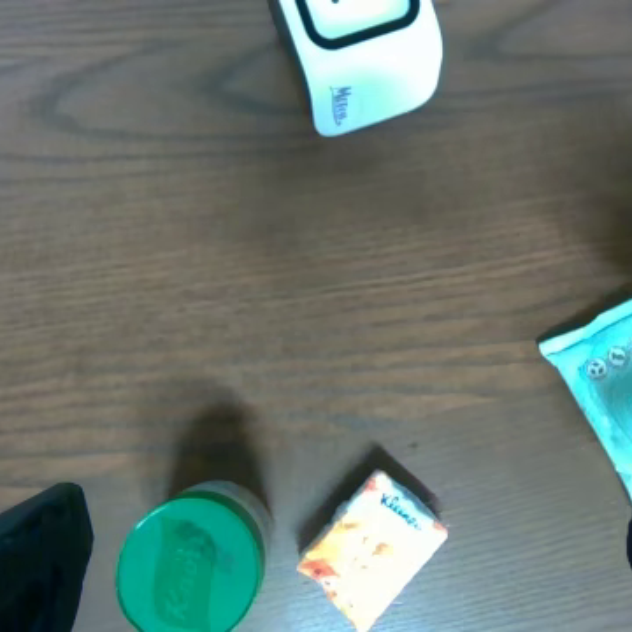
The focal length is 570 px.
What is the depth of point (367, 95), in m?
0.361
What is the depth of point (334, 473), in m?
0.350
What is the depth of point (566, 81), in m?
0.413
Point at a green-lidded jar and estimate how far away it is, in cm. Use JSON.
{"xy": [197, 545], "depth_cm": 25.9}
